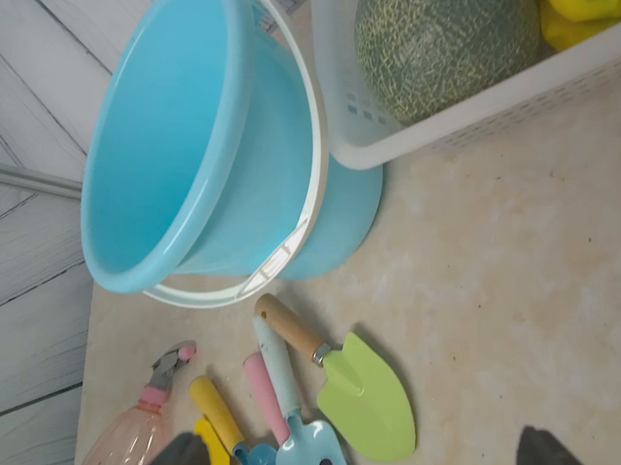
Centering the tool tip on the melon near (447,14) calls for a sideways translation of 1.7 inches to the right.
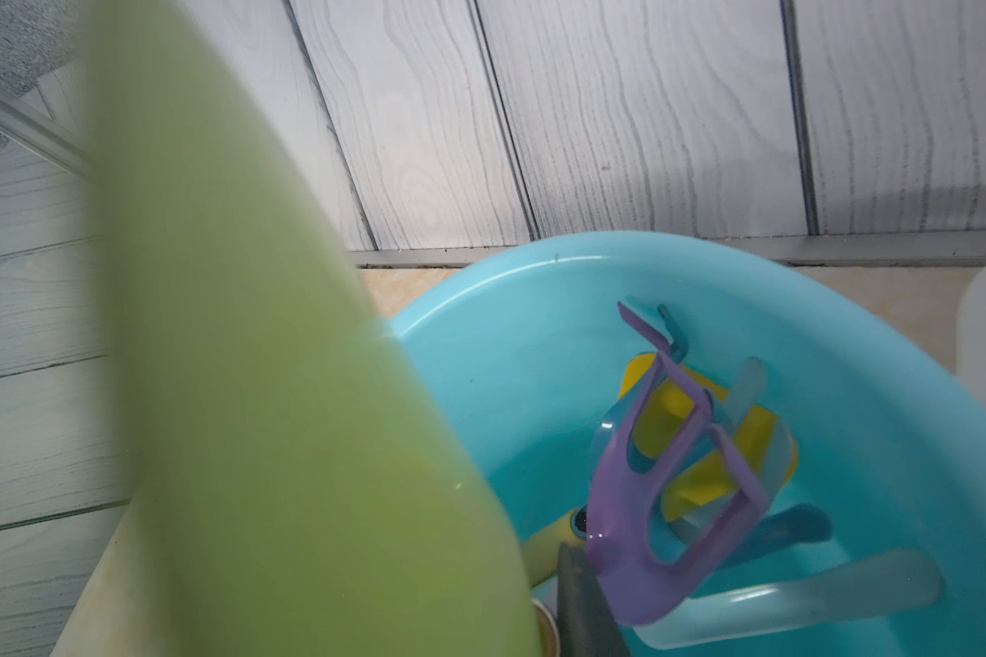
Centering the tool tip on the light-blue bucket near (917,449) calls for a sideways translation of 3.6 inches to the right.
